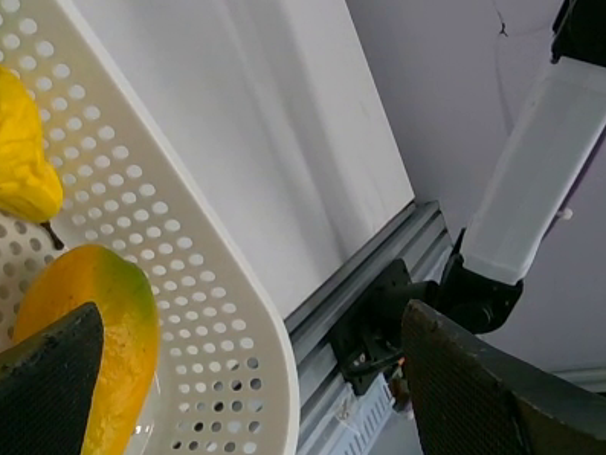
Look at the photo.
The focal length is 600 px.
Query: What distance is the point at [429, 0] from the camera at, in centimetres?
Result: 79cm
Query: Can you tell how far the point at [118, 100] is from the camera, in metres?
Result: 0.27m
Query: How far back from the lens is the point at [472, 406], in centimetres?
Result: 10cm
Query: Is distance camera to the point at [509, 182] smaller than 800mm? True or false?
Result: True
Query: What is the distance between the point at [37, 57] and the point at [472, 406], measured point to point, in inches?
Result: 10in
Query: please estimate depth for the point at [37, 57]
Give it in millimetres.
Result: 265mm
